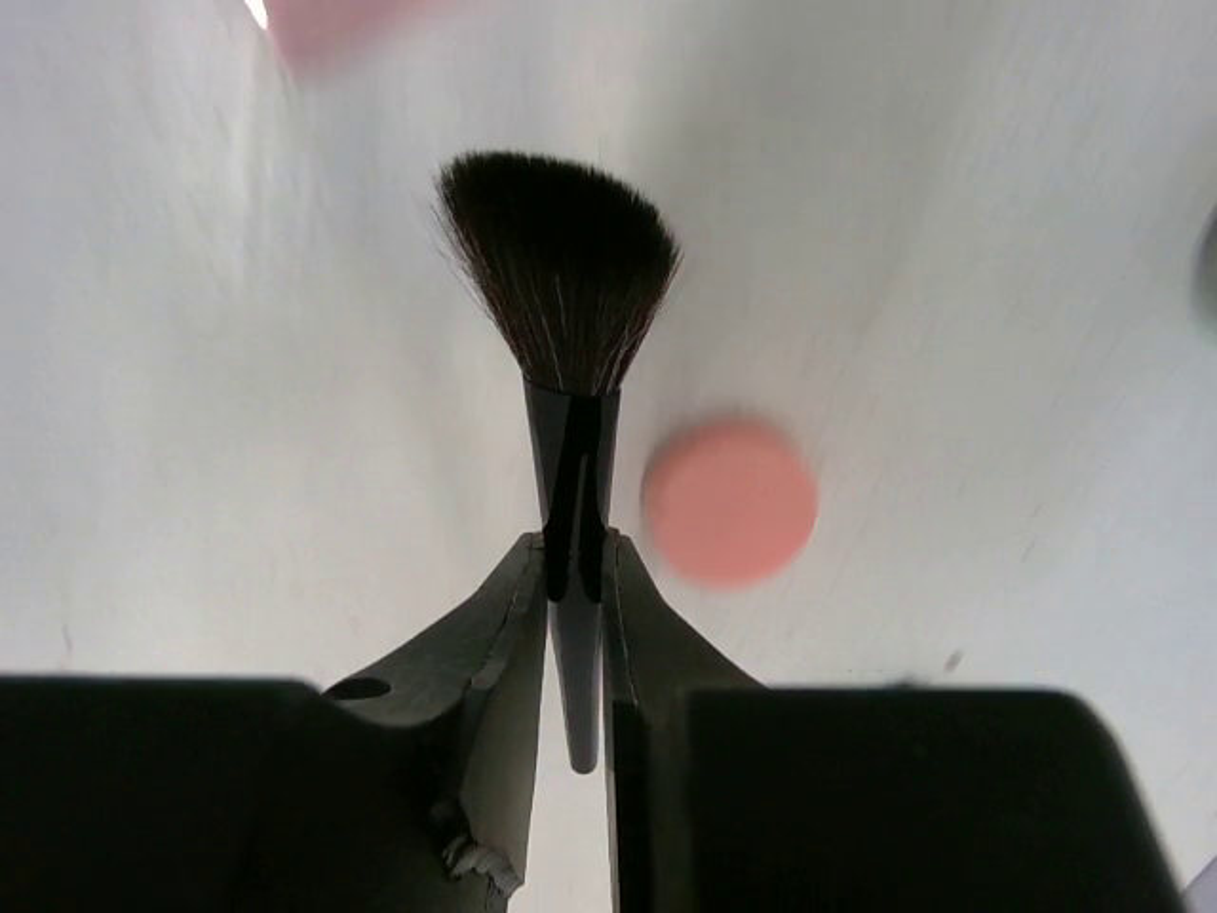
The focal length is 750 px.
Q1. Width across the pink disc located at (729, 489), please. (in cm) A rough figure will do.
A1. roughly 5 centimeters

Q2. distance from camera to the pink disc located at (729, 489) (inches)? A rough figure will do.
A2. Roughly 9 inches.

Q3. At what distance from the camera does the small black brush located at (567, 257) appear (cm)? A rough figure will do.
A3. Around 10 centimeters.

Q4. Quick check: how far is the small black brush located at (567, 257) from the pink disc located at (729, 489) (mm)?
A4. They're about 141 millimeters apart.

